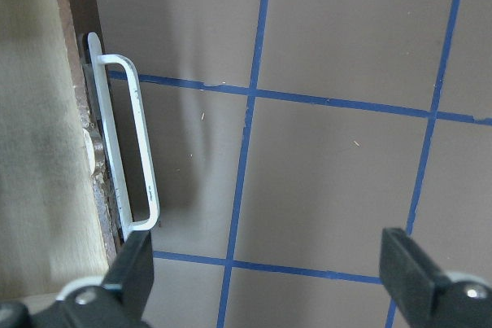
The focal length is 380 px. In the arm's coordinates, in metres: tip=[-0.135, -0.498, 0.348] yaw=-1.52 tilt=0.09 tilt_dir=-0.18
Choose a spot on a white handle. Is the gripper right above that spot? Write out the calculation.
White handle: pixel (98, 59)
Spot straight below the gripper: (248, 144)
Offset right in the image ≈ -0.133 m
Offset up in the image ≈ 0.096 m
Image right, in the arm's axes = (cos(yaw), sin(yaw)) = (cos(-1.52), sin(-1.52)) = (0.051, -0.999)
Image up, in the arm's axes = (-sin(yaw), cos(yaw)) = (0.999, 0.051)
Move = offset right × image right + offset up × image up = -0.133 × (0.051, -0.999) + 0.096 × (0.999, 0.051) = (0.089, 0.138) m
Target = tip + move = (-0.135, -0.498) + (0.089, 0.138) = (-0.046, -0.360) m
Distance to move = √(0.089² + 0.138²) = 0.164 m
Lined up (within 0.02 m)? 0.164 ≥ 0.02, so no
